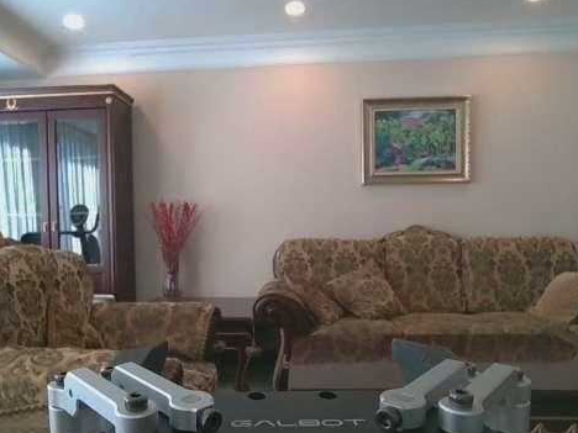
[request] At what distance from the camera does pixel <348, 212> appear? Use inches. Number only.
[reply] 146.5
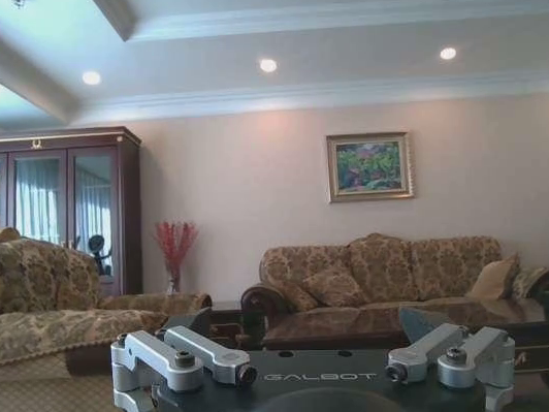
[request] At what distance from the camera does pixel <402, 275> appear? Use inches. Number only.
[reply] 132.3
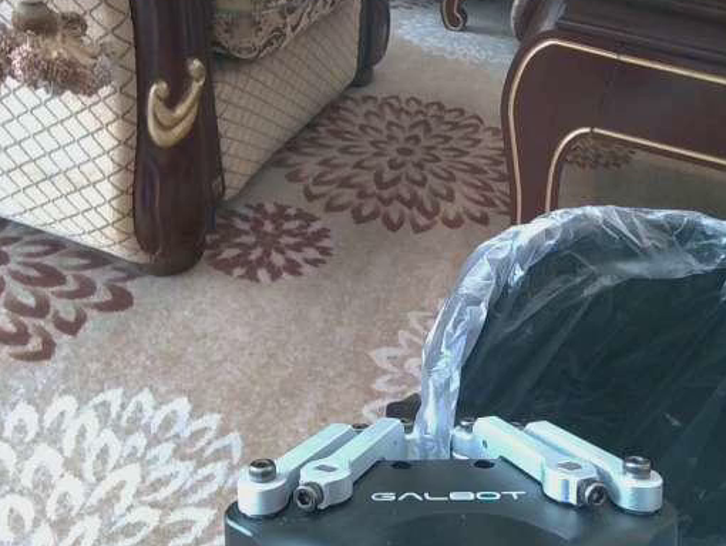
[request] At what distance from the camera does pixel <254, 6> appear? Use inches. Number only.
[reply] 30.6
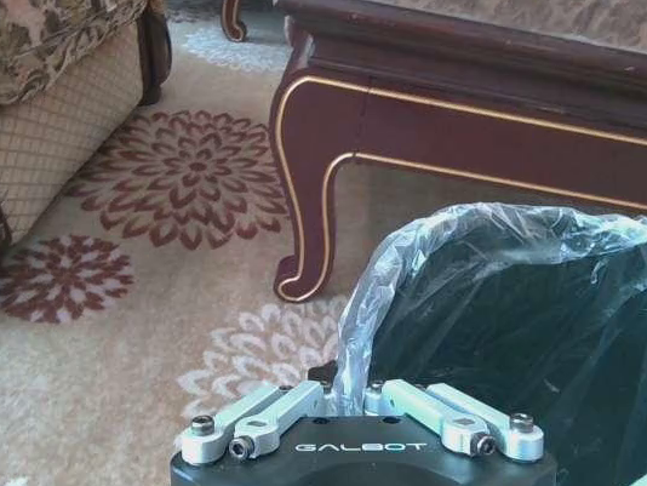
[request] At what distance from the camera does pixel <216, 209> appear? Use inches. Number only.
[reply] 40.4
